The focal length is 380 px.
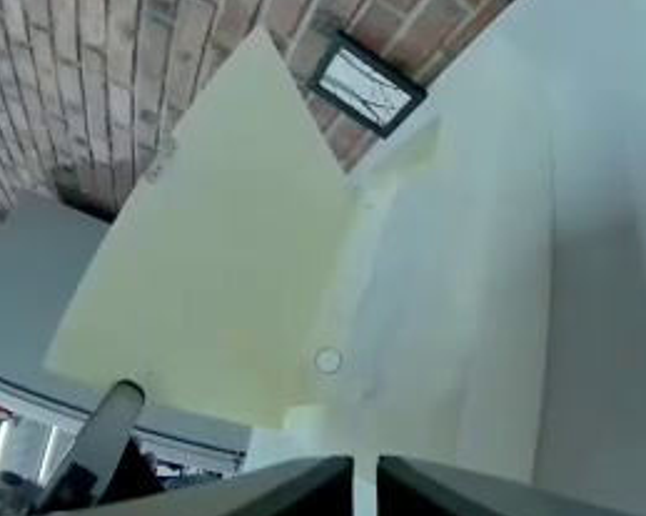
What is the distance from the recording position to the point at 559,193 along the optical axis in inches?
8.68

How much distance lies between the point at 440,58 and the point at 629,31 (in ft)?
1.027

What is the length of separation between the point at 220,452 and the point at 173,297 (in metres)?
0.828

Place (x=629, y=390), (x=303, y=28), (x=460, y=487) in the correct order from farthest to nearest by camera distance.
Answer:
(x=303, y=28) > (x=629, y=390) > (x=460, y=487)

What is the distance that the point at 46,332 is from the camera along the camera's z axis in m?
0.861

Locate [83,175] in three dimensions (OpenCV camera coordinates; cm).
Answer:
(-66.3, -22.9, 96.9)

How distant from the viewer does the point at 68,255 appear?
0.953 m

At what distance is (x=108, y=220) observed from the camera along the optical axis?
1.176 meters

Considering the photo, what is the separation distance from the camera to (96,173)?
3.102ft

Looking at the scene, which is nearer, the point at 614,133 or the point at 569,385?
the point at 569,385

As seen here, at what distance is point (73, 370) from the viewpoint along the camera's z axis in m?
0.238

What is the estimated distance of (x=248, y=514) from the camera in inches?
2.57

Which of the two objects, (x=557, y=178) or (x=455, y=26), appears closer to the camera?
(x=557, y=178)

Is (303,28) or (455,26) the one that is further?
(303,28)

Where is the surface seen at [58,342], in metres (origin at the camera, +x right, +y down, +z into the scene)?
(-0.183, 0.056, 0.234)

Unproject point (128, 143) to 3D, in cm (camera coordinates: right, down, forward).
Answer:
(-44.2, -25.9, 80.9)

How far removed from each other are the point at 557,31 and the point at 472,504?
0.380 metres

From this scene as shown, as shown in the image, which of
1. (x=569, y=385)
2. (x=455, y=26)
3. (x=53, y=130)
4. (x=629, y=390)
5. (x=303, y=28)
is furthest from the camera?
(x=53, y=130)

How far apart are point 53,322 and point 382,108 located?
933 mm

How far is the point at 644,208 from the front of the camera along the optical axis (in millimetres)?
157

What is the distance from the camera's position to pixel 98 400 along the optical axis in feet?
2.807

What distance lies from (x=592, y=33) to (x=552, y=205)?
0.159 m

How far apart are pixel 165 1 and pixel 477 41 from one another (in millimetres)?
448
